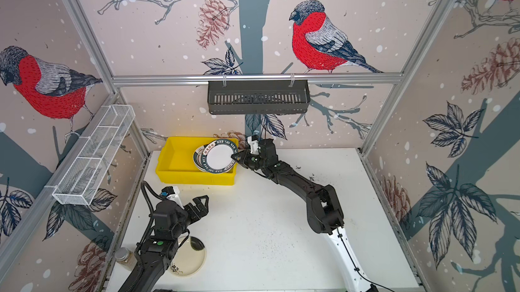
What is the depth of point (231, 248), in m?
0.897
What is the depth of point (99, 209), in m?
0.905
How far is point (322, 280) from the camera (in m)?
0.833
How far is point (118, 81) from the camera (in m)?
0.954
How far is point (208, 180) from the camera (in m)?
1.072
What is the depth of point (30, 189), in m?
0.623
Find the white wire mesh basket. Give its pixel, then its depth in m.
(79, 184), 0.717 m
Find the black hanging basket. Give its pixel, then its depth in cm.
(225, 96), 97.2 cm
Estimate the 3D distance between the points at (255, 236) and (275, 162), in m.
0.313
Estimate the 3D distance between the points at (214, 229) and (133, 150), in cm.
61.3
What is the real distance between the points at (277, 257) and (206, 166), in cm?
49.9
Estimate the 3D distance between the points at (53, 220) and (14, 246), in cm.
16.5
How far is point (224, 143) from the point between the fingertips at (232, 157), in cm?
9.6
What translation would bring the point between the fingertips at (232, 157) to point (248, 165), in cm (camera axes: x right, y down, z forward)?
7.4, 4.0, -6.8
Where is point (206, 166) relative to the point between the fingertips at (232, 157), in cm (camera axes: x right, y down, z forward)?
-12.1, 4.2, 1.8
